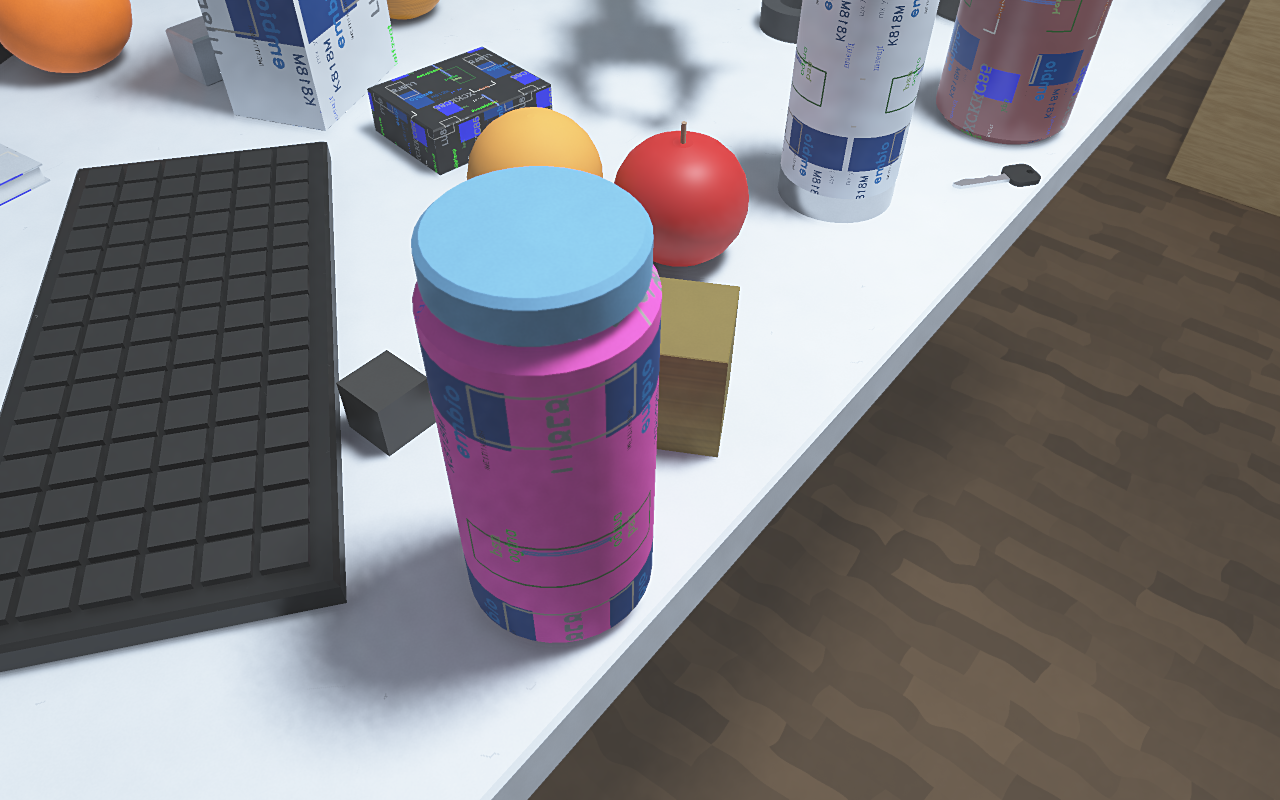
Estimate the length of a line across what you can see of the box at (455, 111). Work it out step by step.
True size ~ 9.6 cm
Edge pixels: (387, 137), (543, 80)
Size in the image = sqrt((543 - 387)**2 + (137 - 80)**2) = 166 px
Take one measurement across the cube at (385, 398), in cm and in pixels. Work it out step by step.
True size ~ 3.5 cm
Edge pixels: (362, 366), (414, 437)
Size in the image = sqrt((414 - 362)**2 + (437 - 366)**2) = 88 px
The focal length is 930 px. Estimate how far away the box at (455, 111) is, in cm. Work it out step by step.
Depth = focal length * true size / size in the image = 930 * 9.6 / 166 = 53.8 cm
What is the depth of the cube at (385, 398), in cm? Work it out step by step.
Depth = focal length * true size / size in the image = 930 * 3.5 / 88 = 37.0 cm
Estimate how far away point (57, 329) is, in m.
0.401
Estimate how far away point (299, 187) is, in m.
0.480
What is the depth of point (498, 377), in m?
0.223
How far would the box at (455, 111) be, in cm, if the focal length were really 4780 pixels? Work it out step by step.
Depth = focal length * true size / size in the image = 4780 * 9.6 / 166 = 276.4 cm
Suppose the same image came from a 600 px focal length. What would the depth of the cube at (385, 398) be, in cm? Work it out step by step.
Depth = focal length * true size / size in the image = 600 * 3.5 / 88 = 23.9 cm
